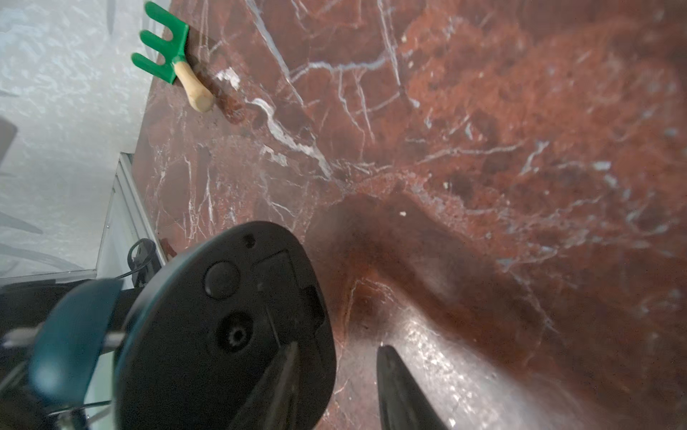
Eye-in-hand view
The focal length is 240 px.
The photo places point (259, 188) at a depth of 21cm.
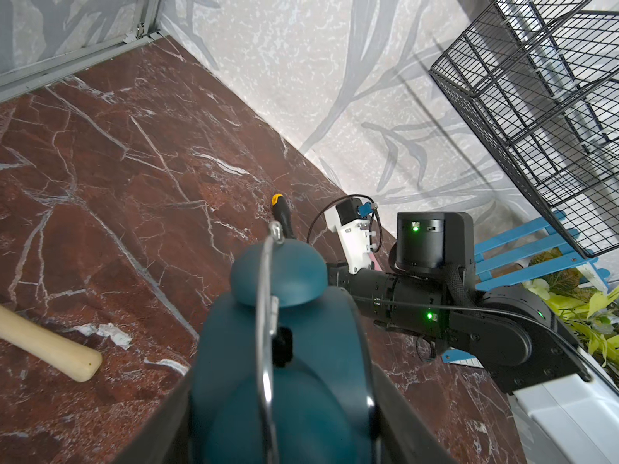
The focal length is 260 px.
The photo places point (525, 437) at a depth of 71cm.
